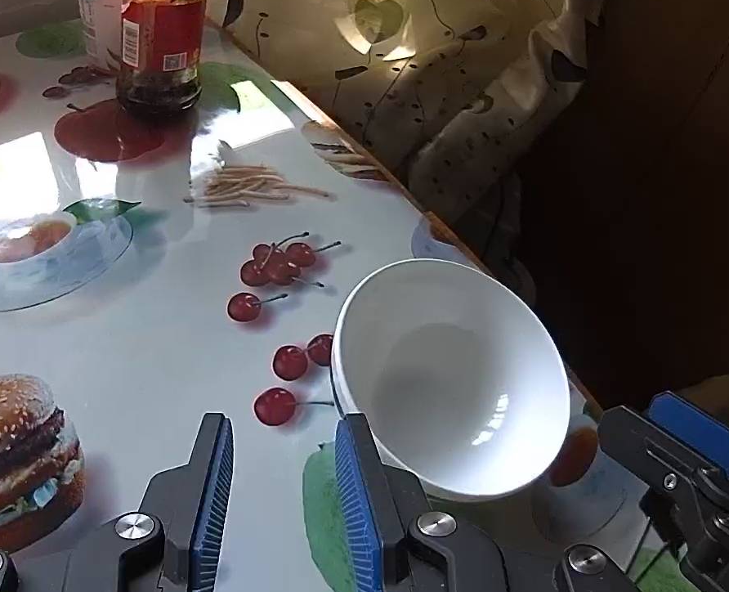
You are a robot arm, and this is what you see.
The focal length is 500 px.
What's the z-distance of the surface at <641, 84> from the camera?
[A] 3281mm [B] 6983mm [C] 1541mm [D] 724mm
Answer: D
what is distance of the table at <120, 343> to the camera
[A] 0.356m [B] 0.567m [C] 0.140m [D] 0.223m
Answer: D
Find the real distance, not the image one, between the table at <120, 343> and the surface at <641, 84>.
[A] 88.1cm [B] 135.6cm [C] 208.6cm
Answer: A
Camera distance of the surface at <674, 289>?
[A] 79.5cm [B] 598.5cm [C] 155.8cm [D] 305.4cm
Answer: A
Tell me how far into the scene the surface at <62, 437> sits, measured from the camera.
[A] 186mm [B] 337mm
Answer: A
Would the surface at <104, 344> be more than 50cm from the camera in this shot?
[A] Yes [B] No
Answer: B
